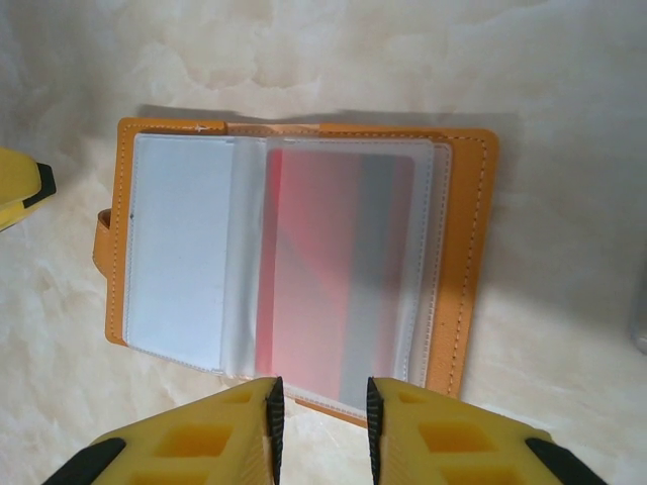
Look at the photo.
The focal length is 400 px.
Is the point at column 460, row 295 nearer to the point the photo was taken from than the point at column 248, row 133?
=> Yes.
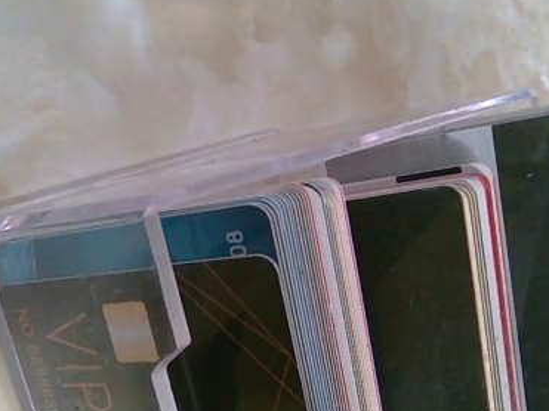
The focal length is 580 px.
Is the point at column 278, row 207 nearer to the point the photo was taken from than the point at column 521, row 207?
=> Yes.
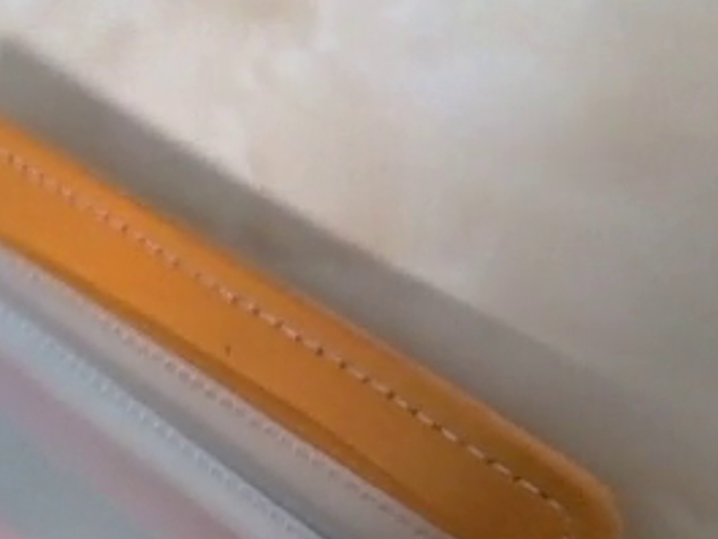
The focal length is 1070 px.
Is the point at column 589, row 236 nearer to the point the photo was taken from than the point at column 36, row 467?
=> Yes.
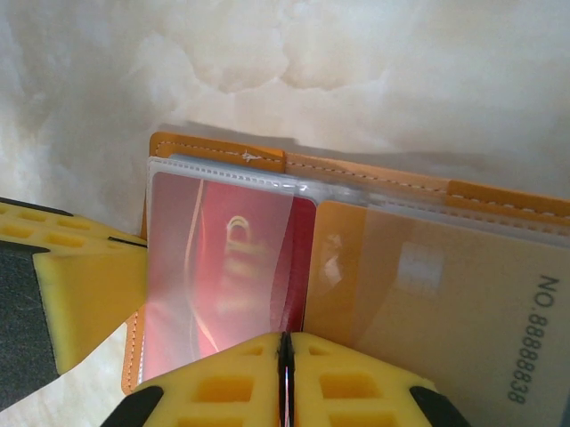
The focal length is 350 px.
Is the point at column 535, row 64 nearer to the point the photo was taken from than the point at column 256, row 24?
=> Yes.
